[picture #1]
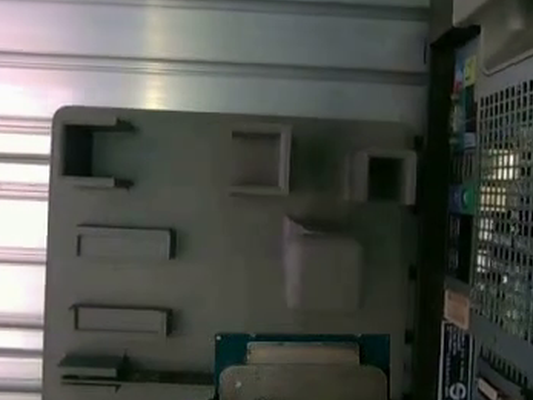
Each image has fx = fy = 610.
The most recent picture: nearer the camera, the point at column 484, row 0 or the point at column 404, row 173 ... the point at column 484, row 0
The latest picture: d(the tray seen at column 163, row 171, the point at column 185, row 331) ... 10cm
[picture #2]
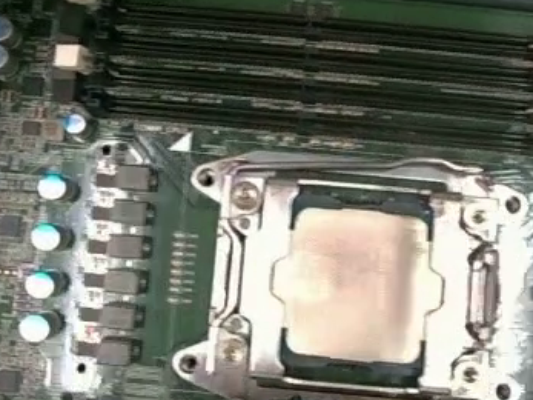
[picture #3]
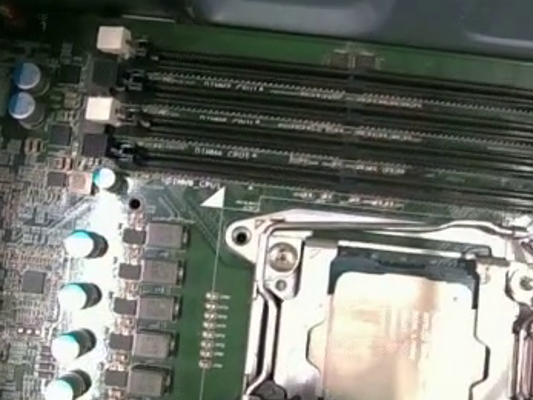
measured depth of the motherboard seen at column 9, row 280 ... 18cm
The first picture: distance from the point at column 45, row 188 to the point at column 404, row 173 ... 21cm
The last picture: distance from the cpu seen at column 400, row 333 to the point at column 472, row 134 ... 6cm
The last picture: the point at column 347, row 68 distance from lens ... 18cm
